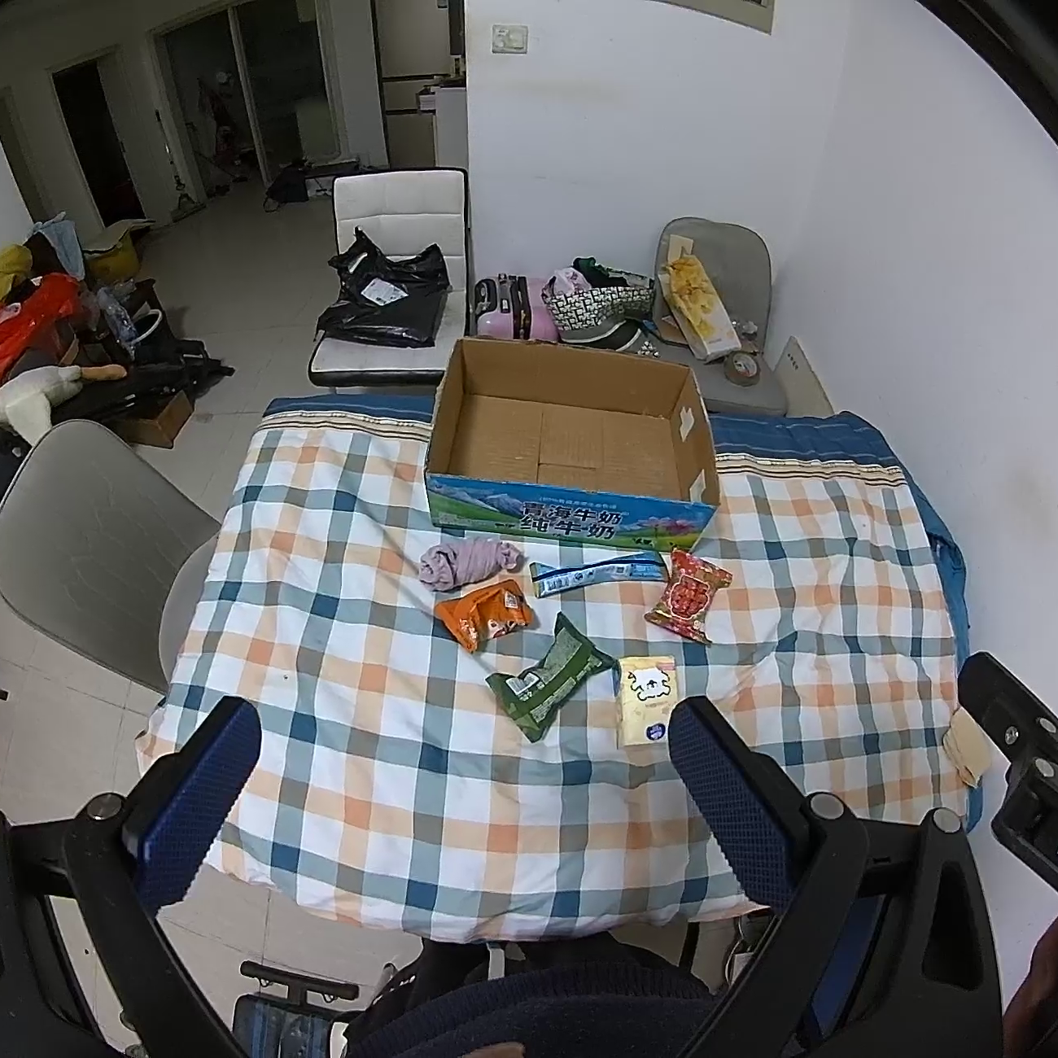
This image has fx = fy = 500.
closest to cam between the mauve cloth at (459, 563) and the dark green snack bag at (531, 696)? dark green snack bag
Which object lies further away from the lens, the pink suitcase at (509, 303) or the cardboard box at (568, 442)? pink suitcase
Quick one: depth of the orange snack bag at (491, 611)? Use mm. 536
Please, the length of the orange snack bag at (491, 611)? Use mm. 87
